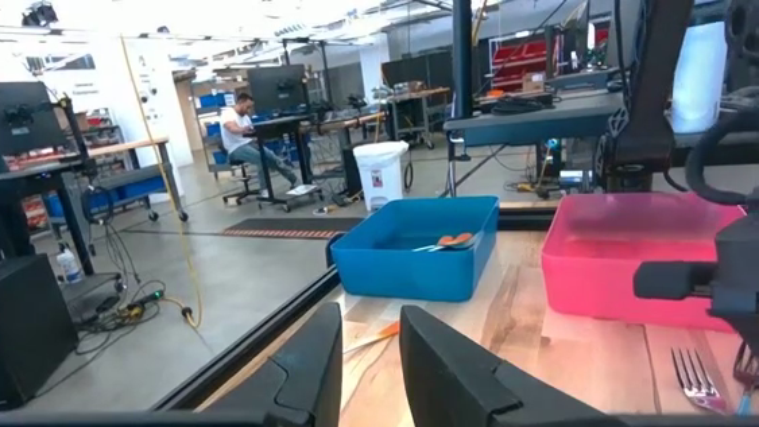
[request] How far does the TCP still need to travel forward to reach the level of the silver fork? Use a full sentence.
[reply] In the pointing direction, the distance still to close between the jaws and the silver fork is 18.9 cm.
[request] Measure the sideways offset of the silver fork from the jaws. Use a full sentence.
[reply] Seen from the wrist camera, the silver fork is offset from the fingertips by 27.5 cm right.
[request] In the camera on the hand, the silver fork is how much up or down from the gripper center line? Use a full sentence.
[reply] Aligning the fingers with the silver fork, as seen in the wrist camera, takes a vertical move of 15.9 cm down.
